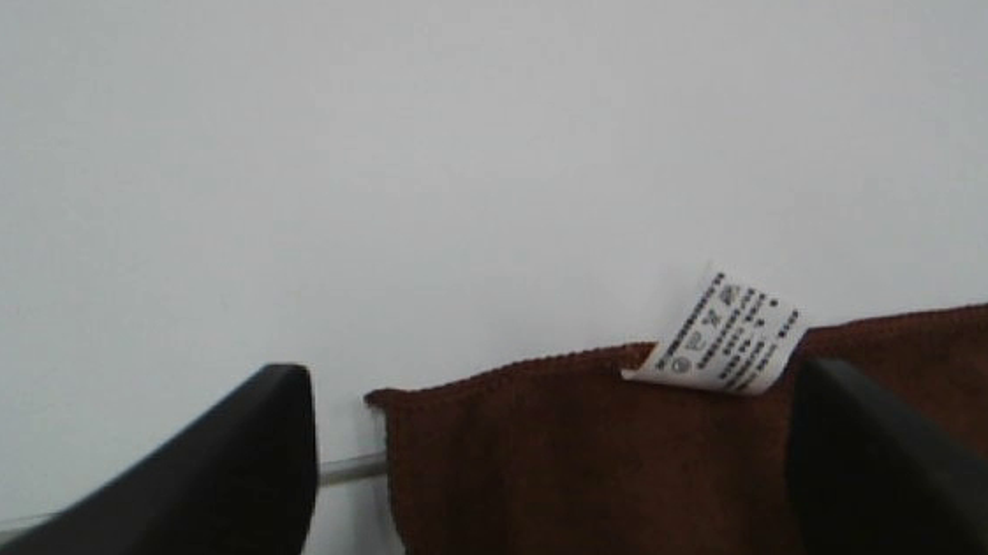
Compared with the fingertips, the small white printed tag sits off to the side by 4 cm right.
The approach-axis offset between the TCP and the small white printed tag is 6 cm.
